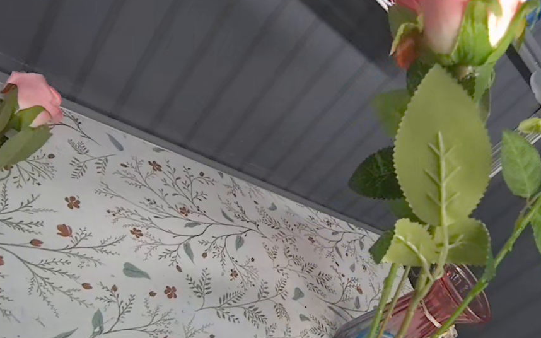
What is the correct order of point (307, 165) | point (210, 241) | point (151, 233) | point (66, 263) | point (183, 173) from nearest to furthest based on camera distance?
1. point (66, 263)
2. point (151, 233)
3. point (210, 241)
4. point (183, 173)
5. point (307, 165)

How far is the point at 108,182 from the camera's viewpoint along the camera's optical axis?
0.553 metres

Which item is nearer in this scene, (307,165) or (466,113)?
(466,113)

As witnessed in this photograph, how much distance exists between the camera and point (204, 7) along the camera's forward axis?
1.950ft

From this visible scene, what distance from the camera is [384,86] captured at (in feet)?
2.408

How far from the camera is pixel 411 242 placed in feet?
0.662

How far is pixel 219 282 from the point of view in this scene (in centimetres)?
55.5

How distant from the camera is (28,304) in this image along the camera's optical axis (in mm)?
396

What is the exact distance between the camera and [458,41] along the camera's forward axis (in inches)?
6.81

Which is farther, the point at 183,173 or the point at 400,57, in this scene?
the point at 183,173

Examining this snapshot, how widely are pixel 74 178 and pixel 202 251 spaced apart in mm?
171

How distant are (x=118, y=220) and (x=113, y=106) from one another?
7.95 inches

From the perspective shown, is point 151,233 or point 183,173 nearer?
point 151,233

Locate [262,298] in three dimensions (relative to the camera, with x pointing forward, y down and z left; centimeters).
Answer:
(58.6, 17.4, 0.9)

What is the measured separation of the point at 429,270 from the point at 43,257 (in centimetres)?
38.1

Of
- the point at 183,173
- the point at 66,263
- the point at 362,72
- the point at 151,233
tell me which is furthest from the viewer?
the point at 362,72

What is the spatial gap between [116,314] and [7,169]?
0.182m

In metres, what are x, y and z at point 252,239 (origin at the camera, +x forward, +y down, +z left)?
(0.656, 0.106, 0.025)

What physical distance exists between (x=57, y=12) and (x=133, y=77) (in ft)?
0.363

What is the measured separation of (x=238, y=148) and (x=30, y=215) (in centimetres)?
36.6

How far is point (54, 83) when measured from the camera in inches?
24.44

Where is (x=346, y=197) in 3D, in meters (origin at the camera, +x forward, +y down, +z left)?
(0.916, 0.062, -0.170)

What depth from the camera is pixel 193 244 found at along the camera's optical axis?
57.4 centimetres
